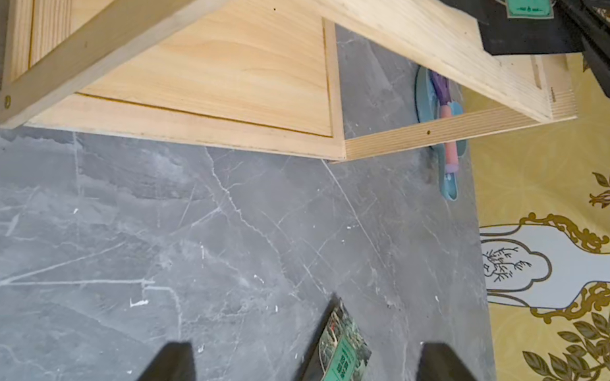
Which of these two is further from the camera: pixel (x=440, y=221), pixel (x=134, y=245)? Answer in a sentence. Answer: That would be pixel (x=440, y=221).
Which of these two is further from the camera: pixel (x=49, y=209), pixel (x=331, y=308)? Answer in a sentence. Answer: That would be pixel (x=331, y=308).
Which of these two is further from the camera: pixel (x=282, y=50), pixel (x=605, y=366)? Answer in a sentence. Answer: That would be pixel (x=605, y=366).
